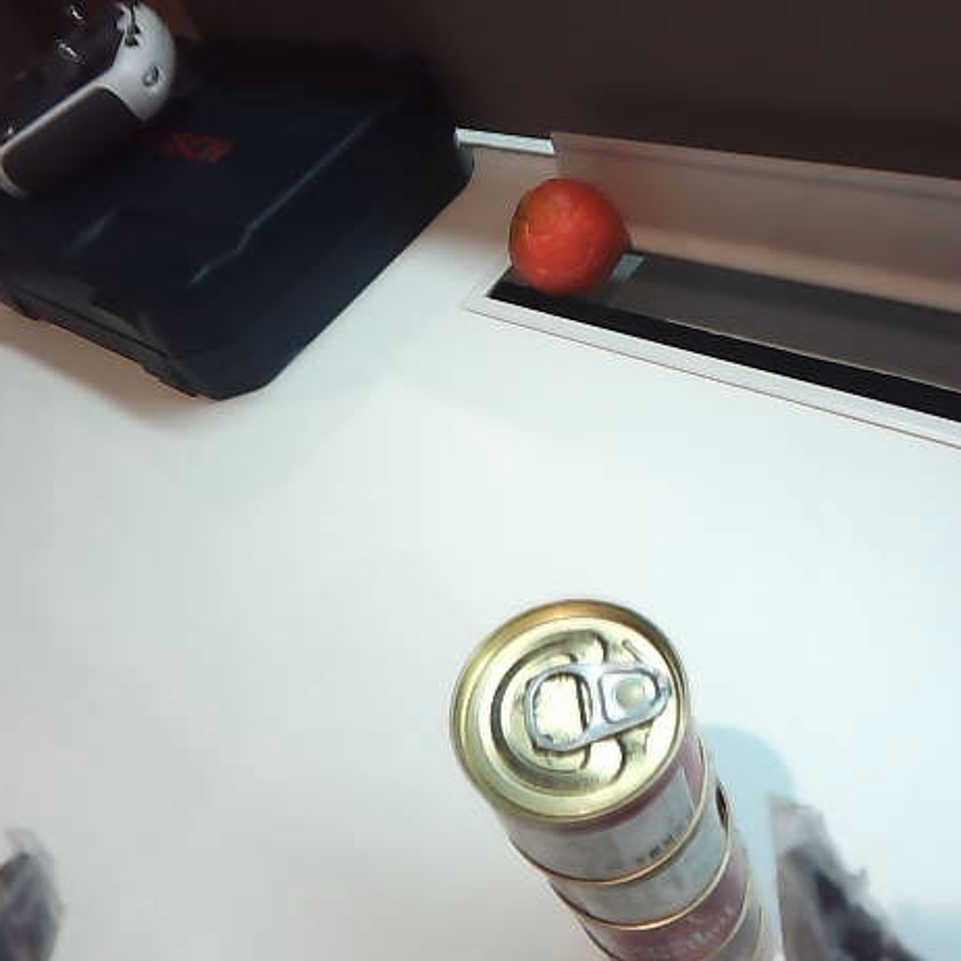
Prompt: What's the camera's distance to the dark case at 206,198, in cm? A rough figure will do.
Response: Roughly 65 centimeters

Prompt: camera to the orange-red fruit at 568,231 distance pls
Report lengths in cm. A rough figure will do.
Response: Roughly 57 centimeters

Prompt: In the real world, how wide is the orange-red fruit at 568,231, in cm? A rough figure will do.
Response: Roughly 7 centimeters

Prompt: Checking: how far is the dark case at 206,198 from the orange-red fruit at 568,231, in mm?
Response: Roughly 261 millimeters

